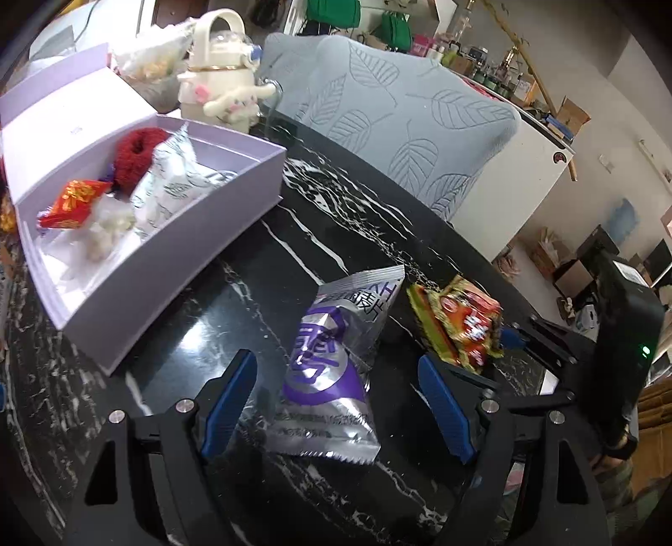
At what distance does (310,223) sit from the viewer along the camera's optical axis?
0.236 m

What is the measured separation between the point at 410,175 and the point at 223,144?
305 millimetres

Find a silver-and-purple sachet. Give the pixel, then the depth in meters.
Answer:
(332, 370), 0.111 meters

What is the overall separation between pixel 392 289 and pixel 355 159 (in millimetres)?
284

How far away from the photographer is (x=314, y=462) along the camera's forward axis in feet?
0.395

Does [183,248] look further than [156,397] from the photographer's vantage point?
Yes

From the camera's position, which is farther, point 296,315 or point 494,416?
point 296,315

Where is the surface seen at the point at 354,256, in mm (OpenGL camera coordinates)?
(17, 24, -224)

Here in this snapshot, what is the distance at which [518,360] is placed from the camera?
7.88 inches

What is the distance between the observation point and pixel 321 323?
0.124 metres

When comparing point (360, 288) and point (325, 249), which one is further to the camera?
point (325, 249)

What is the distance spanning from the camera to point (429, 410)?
15.5cm

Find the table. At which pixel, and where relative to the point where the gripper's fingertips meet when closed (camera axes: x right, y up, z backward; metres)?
(345,219), offset (0.010, 0.100, -0.123)

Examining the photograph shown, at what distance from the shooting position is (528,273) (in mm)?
1671

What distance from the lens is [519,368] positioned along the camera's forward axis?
7.66 inches

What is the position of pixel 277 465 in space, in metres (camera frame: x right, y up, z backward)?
(-0.031, -0.100, -0.115)

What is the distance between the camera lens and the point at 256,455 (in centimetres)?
11.5

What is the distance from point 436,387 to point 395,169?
40.5 cm

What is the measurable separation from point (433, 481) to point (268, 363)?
13.5 centimetres
